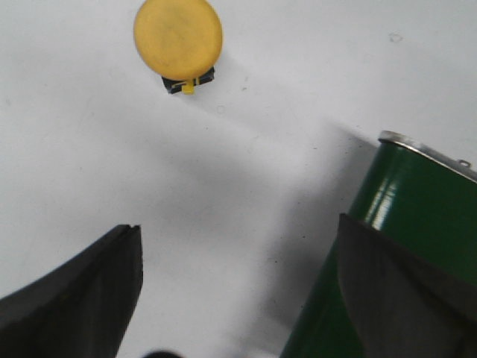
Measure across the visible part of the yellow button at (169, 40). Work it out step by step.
Actual size ≈ 3.7 cm
Endpoints: (135, 40), (221, 40)
Size in the image = 221 - 135 = 86 px
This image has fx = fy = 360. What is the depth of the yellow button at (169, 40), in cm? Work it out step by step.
Depth = focal length × actual size / size in the image = 360 × 3.7 / 86 = 15.5 cm
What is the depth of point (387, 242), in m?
0.099
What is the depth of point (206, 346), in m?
0.248
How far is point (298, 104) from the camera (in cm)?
24.2
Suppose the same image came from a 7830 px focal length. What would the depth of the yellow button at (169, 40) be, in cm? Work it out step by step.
Depth = focal length × actual size / size in the image = 7830 × 3.7 / 86 = 336.9 cm
